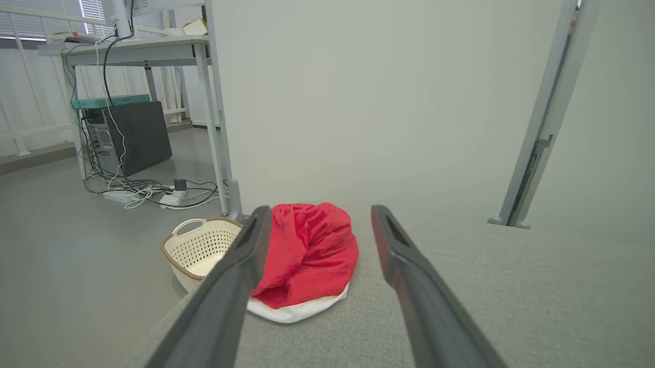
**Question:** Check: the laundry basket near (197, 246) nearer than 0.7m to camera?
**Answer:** Nope.

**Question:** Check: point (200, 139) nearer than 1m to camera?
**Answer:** Nope.

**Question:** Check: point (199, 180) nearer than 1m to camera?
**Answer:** Nope.

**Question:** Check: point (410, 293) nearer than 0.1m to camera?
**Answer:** Yep.

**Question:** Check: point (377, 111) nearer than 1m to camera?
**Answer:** Yep.

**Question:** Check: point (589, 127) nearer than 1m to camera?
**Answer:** Yep.

